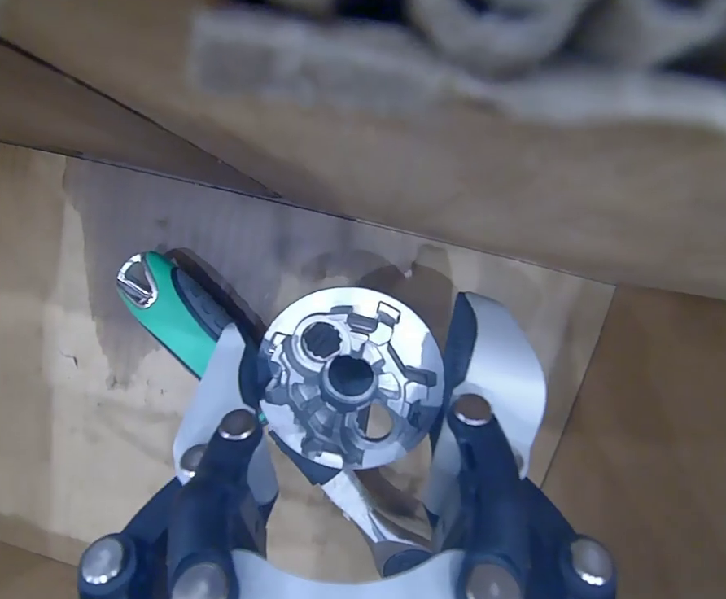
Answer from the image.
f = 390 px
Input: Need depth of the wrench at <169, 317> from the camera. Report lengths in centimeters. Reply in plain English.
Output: The wrench at <169, 317> has a depth from the camera of 15.3cm.
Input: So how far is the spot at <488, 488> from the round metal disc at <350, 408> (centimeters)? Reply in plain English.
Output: In the real scene, the spot at <488, 488> and the round metal disc at <350, 408> are separated by 4.8cm, point to point.
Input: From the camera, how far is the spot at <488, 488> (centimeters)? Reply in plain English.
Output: The distance between the camera and the spot at <488, 488> comes out to 6.9cm.
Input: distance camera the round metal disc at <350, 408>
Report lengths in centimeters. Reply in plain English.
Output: The camera sees the round metal disc at <350, 408> at a depth of 10.9cm.
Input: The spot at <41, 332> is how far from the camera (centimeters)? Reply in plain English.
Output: The spot at <41, 332> has a depth from the camera of 18.4cm.
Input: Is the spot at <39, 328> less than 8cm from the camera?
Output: Nope
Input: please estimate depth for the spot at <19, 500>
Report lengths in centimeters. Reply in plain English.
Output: The camera sees the spot at <19, 500> at a depth of 20.2cm.
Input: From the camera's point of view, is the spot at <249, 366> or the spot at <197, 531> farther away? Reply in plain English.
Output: Of the spot at <197, 531> and the spot at <249, 366>, the one with the larger depth is the spot at <249, 366>.
